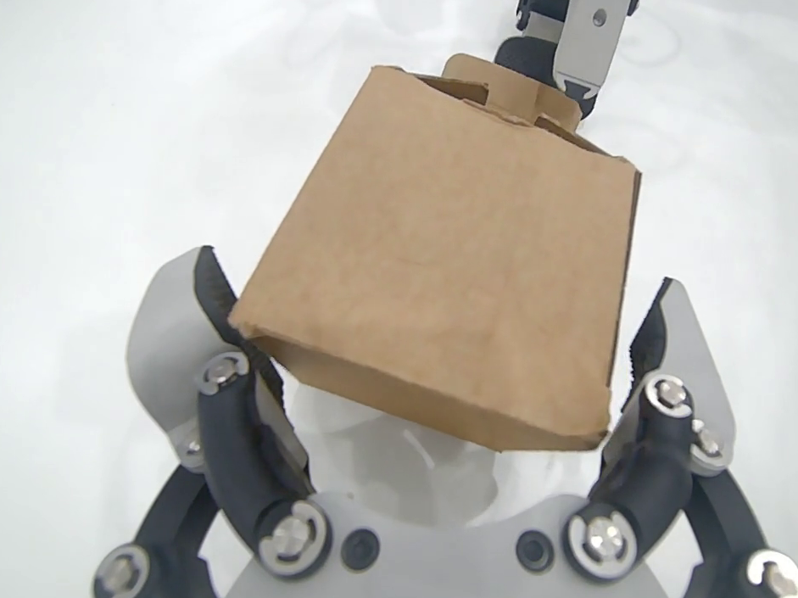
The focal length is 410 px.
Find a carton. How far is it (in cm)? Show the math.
Location: (451, 268)
Edges: (301, 189), (621, 302)
Size in pixels = √((621 − 301)² + (302 − 189)²) = 339 px
True size ≈ 8.0 cm
Depth = focal length × true size / size in pixels = 410 × 8.0 / 339 = 9.7 cm
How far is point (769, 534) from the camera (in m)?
0.16
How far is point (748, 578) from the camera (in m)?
0.06
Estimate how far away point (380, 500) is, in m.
0.14
